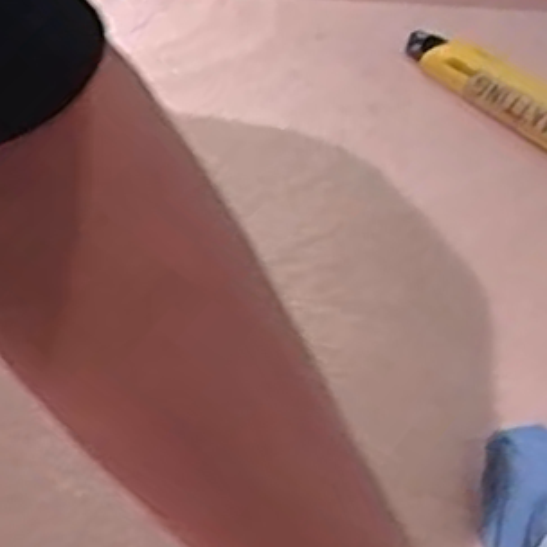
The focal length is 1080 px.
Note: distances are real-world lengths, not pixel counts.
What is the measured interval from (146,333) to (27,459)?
0.526 ft

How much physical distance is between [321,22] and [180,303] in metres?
0.37

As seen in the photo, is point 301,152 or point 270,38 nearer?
point 301,152

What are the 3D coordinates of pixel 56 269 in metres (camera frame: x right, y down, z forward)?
(-0.052, -0.001, 0.257)

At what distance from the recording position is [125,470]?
276 mm

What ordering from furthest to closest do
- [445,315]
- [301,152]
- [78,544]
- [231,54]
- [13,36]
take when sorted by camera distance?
[231,54] → [301,152] → [445,315] → [78,544] → [13,36]

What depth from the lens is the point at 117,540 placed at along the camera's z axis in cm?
37.4

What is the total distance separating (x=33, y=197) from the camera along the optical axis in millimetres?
264

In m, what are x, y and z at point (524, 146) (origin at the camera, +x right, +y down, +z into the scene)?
(0.124, -0.063, 0.545)

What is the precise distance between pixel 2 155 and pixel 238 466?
3.82 inches

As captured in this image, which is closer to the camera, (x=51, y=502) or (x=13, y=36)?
(x=13, y=36)

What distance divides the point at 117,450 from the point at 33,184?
70 mm

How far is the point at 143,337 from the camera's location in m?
0.25

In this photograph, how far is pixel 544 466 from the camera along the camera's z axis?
0.38m

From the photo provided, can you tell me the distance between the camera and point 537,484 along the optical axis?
0.37 meters

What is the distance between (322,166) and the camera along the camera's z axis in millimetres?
521

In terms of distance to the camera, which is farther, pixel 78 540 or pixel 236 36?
pixel 236 36

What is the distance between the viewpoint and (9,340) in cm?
27.6

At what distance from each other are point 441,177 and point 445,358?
0.11m

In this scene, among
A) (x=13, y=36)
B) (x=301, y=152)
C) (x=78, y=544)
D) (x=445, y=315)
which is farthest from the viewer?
(x=301, y=152)

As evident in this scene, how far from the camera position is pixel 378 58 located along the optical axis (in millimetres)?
574

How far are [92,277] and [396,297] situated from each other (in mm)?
238

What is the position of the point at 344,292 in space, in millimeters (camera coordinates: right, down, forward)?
(31, 8, 476)
